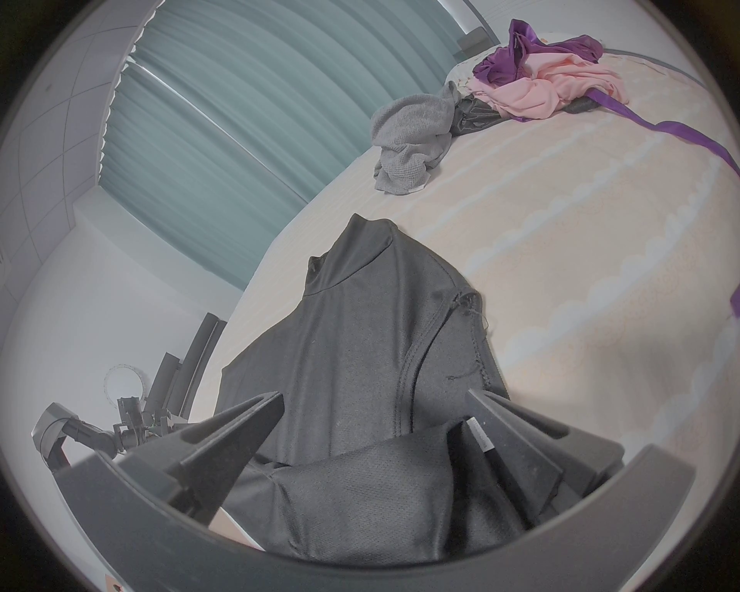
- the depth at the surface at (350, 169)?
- approximately 0.90 m
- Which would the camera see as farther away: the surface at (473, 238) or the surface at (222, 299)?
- the surface at (222, 299)
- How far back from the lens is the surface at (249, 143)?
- approximately 1.08 m
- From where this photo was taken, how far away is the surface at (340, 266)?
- approximately 0.29 m
